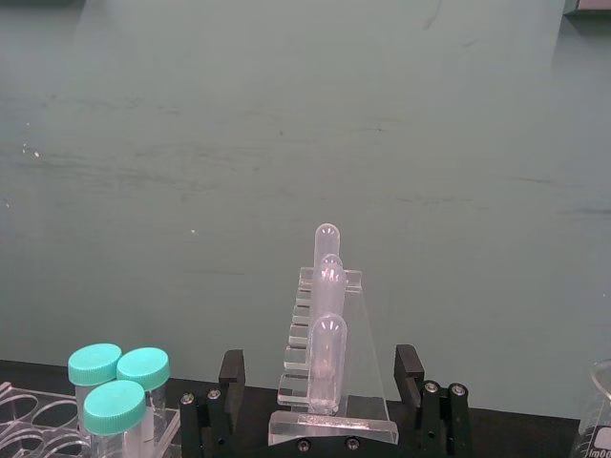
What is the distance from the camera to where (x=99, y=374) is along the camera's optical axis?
0.830 feet

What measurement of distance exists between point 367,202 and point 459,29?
1.062 feet

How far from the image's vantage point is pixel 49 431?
0.991 ft

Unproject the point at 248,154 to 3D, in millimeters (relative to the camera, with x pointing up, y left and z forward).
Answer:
(142, 103, 700)

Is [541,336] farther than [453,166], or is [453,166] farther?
[541,336]

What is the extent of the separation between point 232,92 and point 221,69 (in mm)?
43

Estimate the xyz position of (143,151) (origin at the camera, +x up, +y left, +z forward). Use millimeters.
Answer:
(151, 307, 716)

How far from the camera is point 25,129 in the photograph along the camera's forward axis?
72.4cm

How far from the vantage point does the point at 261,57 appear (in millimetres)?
647

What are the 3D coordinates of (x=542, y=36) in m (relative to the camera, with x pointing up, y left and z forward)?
(0.313, -0.386, 0.601)

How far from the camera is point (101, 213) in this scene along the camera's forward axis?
760mm

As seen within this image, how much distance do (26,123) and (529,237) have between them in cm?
97.8

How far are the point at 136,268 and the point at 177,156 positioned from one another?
261 mm

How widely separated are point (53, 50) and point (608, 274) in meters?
1.10

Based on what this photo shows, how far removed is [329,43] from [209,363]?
0.70 m

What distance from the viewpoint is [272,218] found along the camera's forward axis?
0.73 meters

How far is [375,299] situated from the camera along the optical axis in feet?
2.50

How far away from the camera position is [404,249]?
0.72 meters

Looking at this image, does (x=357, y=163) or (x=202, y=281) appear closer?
(x=357, y=163)

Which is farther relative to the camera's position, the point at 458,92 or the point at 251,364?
the point at 251,364

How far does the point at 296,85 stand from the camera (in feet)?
2.15
